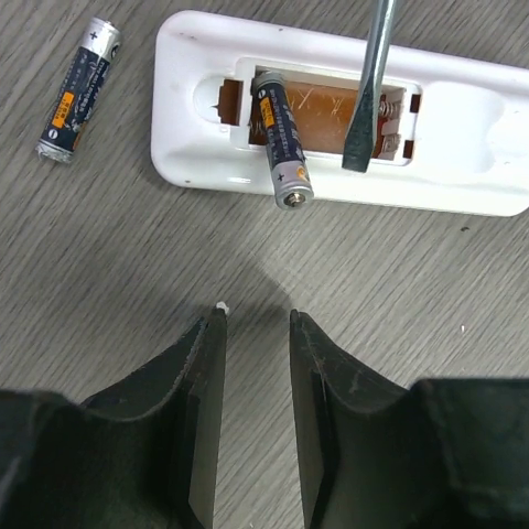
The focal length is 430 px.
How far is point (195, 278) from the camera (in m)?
0.149
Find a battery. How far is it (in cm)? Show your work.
Pixel: (85, 77)
Edge pixels: (52, 159), (108, 22)
Size in the image = sqrt((108 - 52)^2 + (159 - 22)^2) = 148 px
Actual size: about 4.2 cm
Distance from the camera = focal length * actual size / size in the image = 430 * 4.2 / 148 = 12.2 cm
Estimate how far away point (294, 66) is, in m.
0.125
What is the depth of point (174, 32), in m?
0.119
